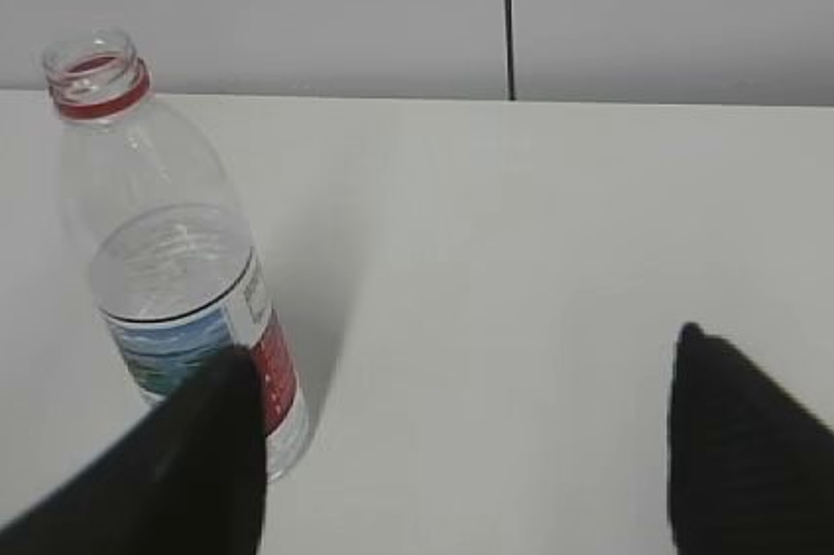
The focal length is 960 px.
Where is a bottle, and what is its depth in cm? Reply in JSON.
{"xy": [172, 262], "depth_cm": 35.4}
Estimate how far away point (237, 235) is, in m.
0.375
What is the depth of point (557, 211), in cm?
56.4
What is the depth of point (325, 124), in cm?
64.0
